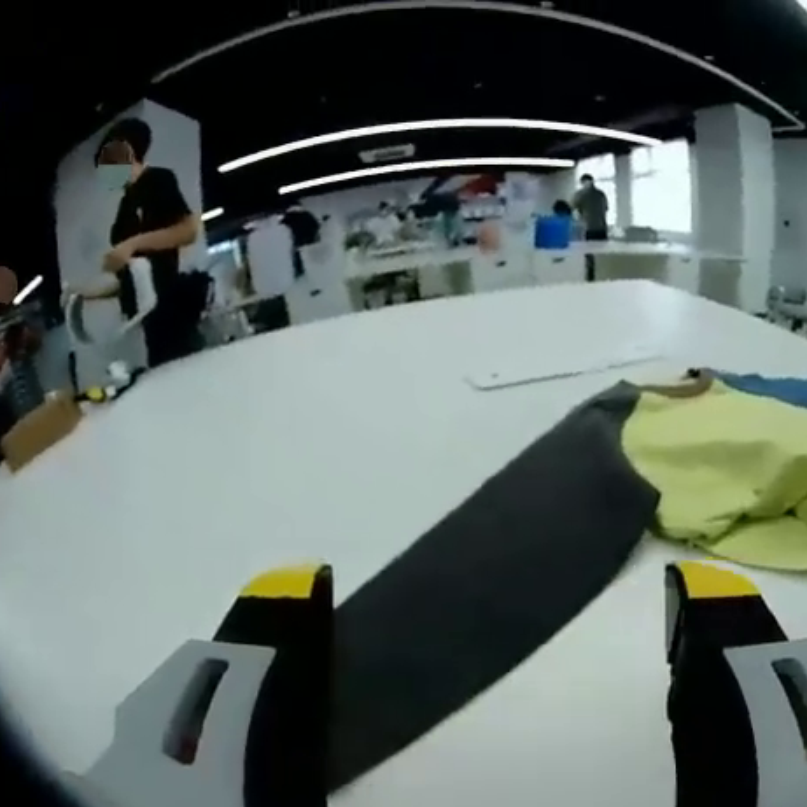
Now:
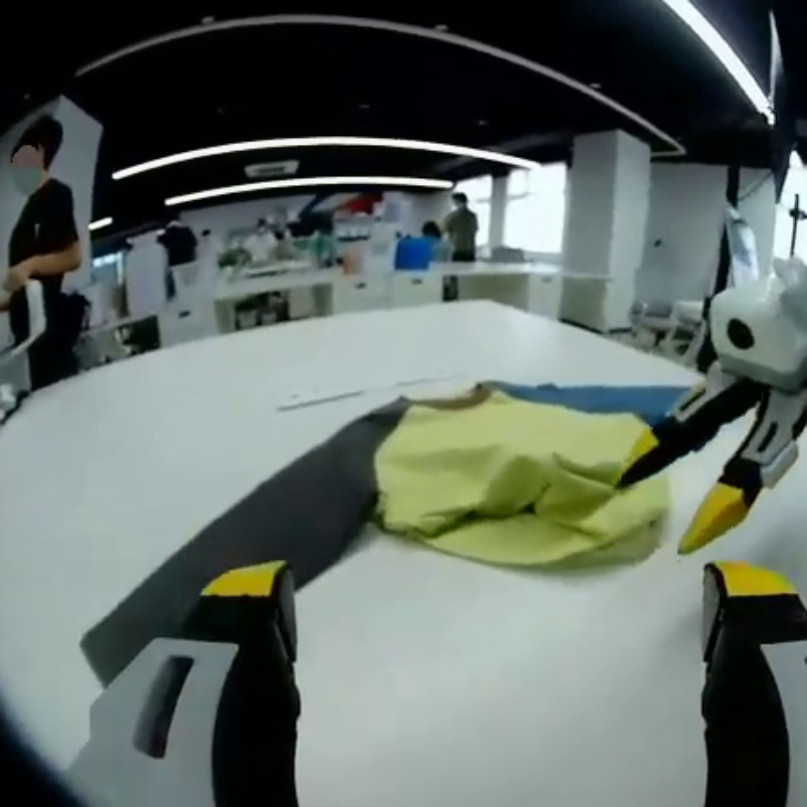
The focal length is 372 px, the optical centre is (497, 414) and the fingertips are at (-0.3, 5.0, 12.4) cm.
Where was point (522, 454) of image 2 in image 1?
[802, 452]
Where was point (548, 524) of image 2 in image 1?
out of view
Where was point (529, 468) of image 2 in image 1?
out of view
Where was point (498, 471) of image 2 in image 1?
[777, 470]
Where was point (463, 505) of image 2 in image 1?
[739, 506]
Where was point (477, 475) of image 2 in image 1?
[745, 472]
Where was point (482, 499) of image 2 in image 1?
[756, 501]
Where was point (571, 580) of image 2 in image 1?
out of view
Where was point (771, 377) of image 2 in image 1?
out of view
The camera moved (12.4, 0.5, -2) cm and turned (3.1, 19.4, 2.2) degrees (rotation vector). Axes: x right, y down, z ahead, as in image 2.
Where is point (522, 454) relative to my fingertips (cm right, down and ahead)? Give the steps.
Match in image 1: (802, 452)
Lens distortion: too large to triangulate
Depth ≈ 27.9 cm
Right of the camera = (x - centre x) * depth / focal length = (522 - 497) * 27.9 / 372 = 1.9 cm
Down from the camera = (y - centre y) * depth / focal length = (454 - 414) * 27.9 / 372 = 3.0 cm
Offset = (right, down, depth) - fingertips = (1.9, 3.0, 27.9) - (-0.3, 5.0, 12.4) = (2.2, -2.0, 15.5) cm
Between the fingers? no
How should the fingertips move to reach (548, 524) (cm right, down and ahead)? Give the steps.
Match in image 1: out of view, so can't triangulate
Depth ≈ 28.1 cm
Right of the camera ≈ 4.0 cm
Down from the camera ≈ 8.6 cm
Offset = (right, down, depth) - fingertips = (4.0, 8.6, 28.1) - (-0.3, 5.0, 12.4) = (4.3, 3.6, 15.7) cm
Between the fingers? no
